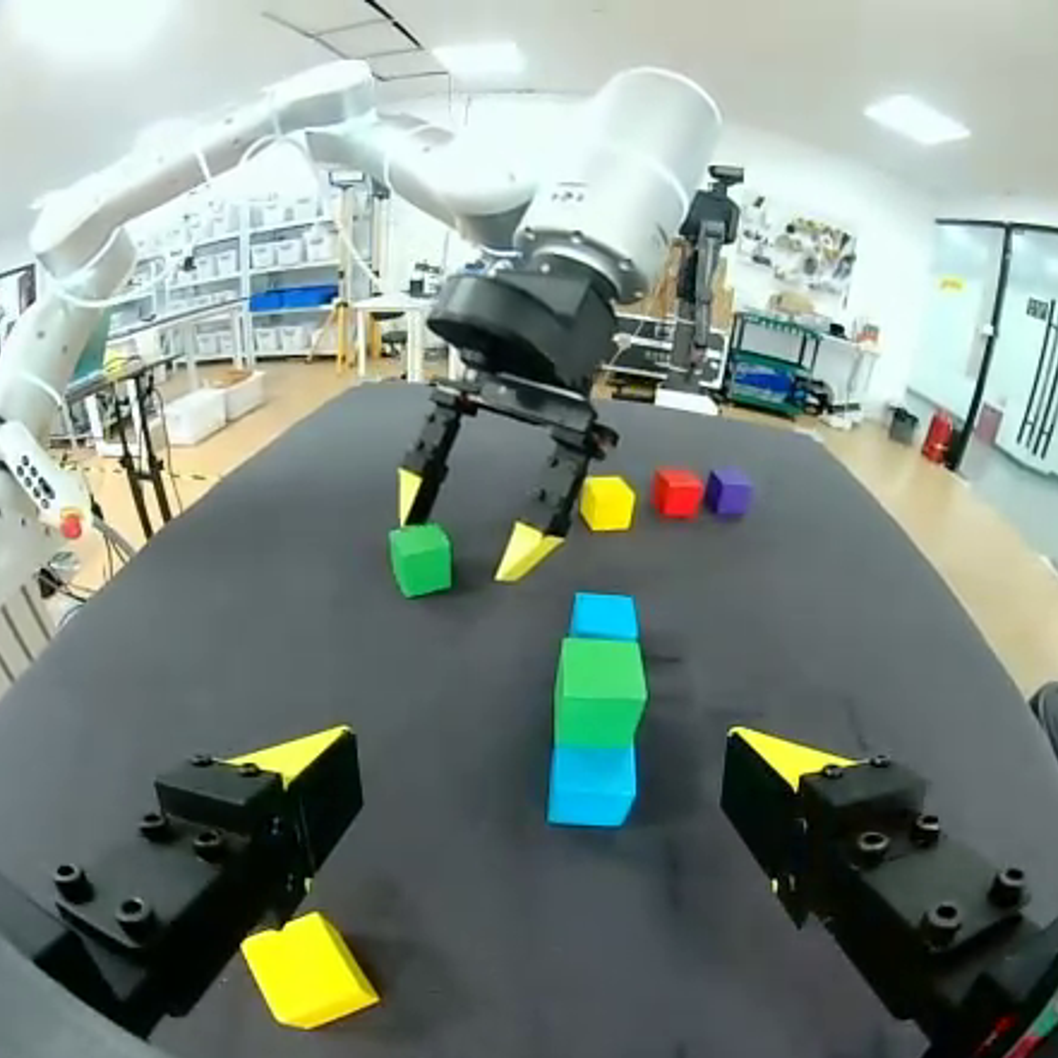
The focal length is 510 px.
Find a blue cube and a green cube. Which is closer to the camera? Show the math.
Blue cube: at (600, 617), depth: about 25.1 cm
Green cube: at (600, 677), depth: about 17.5 cm
Compare the depths: 17.5 < 25.1
Closer to the camera: green cube
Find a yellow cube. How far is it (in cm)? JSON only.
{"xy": [313, 953], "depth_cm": 10.0}
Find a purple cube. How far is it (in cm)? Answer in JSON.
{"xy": [728, 493], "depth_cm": 41.6}
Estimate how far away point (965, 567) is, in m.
2.027
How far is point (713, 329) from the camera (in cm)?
352.4
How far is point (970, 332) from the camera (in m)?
3.022
